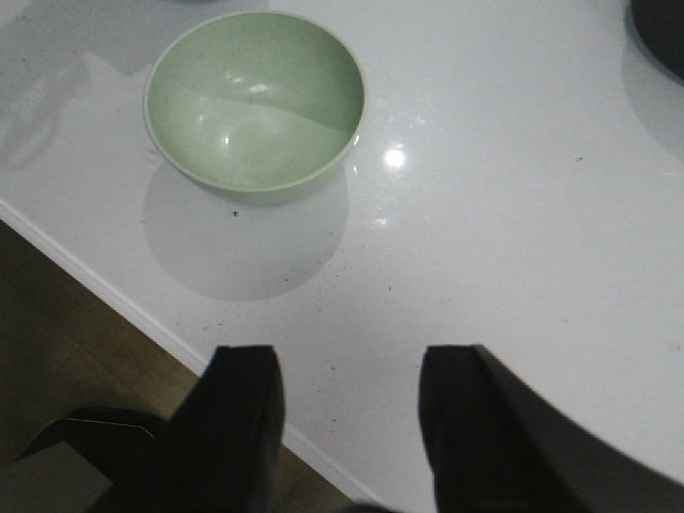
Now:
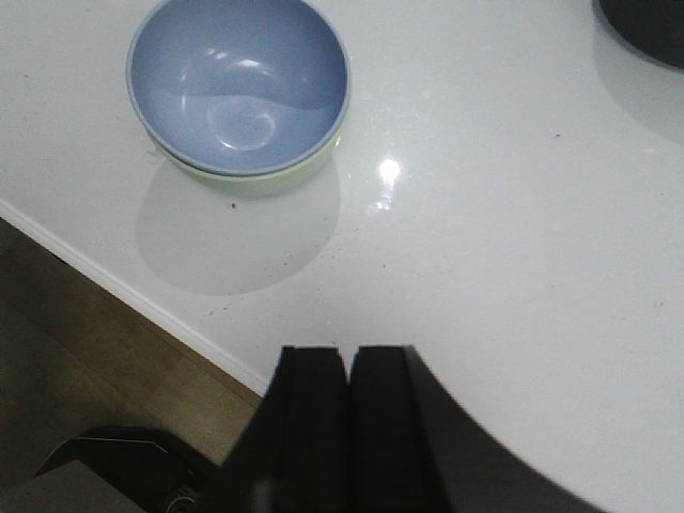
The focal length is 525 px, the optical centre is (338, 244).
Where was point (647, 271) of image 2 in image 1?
[661, 309]
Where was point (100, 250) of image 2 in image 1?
[94, 253]
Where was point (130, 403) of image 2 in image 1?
[121, 385]
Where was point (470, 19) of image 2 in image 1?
[494, 27]
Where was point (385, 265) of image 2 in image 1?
[390, 286]
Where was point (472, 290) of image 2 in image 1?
[479, 318]
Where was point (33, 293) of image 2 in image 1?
[28, 268]
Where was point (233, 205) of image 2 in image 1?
[235, 213]
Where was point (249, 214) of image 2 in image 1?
[251, 223]
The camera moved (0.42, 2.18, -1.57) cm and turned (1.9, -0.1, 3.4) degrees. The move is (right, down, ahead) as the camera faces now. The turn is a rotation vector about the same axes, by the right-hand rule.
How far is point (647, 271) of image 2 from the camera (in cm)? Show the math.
Match in image 1: (661, 309)
Lens distortion: small
With the camera's turn undone = (661, 309) rotated by (-1.9, 0.1, -3.4) degrees = (667, 307)
Shift in y = 307 - 271 = 36 px
Pixels from centre = 307 - 244 = 63 px
Depth = (focal length · move down - pixels from centre · move ahead) / shift = (525 · 2.18 - 63 · (-1.57)) / 36 = (1144.5 - (-98.91)) / 36 = 1243.41 / 36 = 34.5 cm
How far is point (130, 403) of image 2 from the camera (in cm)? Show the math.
Match in image 1: (121, 385)
Lens distortion: small
With the camera's turn undone = (121, 385) rotated by (-1.9, 0.1, -3.4) degrees = (129, 416)
Shift in y = 416 - 403 = 13 px
Pixels from centre = 416 - 244 = 172 px
Depth = (focal length · move down - pixels from centre · move ahead) / shift = (525 · 2.18 - 172 · (-1.57)) / 13 = (1144.5 - (-270.04)) / 13 = 1414.54 / 13 = 108.8 cm
